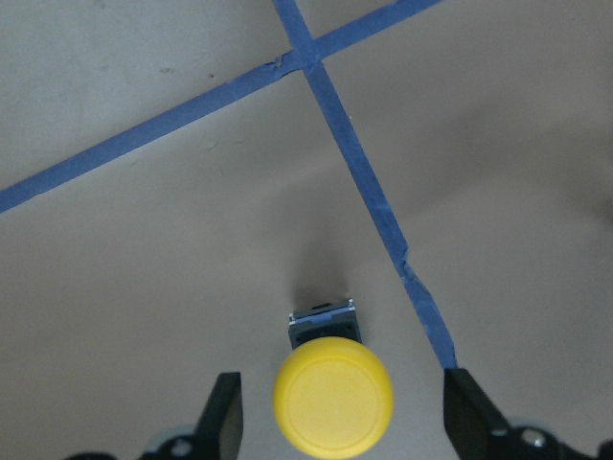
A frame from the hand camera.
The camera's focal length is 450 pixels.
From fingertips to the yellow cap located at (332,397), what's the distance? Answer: Straight-line range from the fingertips to the yellow cap located at (332,397): 0.4 cm.
